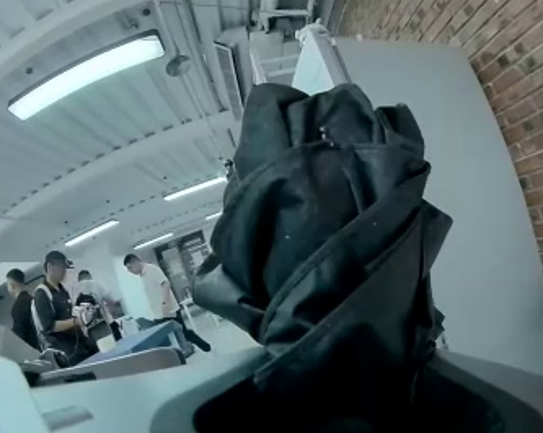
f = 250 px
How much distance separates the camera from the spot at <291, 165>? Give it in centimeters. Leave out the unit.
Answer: 8.8
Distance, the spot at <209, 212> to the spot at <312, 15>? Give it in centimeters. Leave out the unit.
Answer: 394.5
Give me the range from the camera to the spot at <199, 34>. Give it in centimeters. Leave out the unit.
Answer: 197.1
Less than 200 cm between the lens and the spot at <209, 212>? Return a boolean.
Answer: False
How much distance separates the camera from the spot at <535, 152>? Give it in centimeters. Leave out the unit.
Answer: 47.3
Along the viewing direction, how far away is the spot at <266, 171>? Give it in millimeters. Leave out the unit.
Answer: 91
